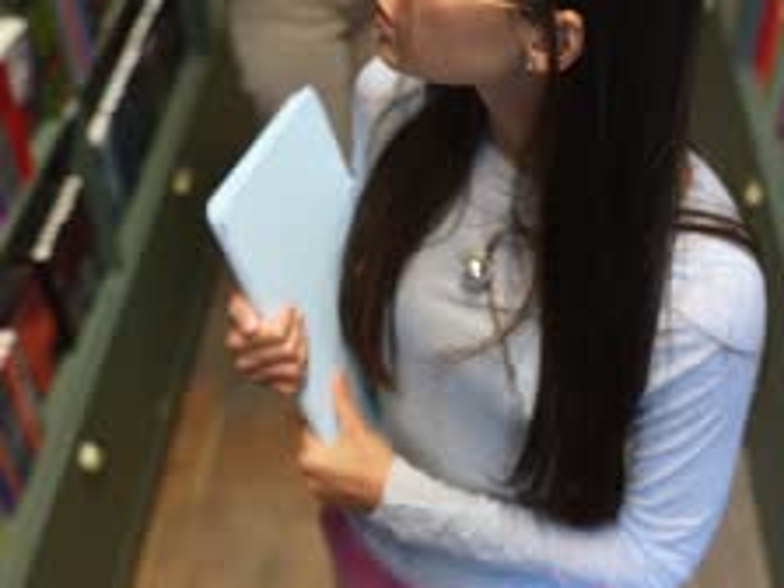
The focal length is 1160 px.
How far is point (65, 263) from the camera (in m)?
1.743
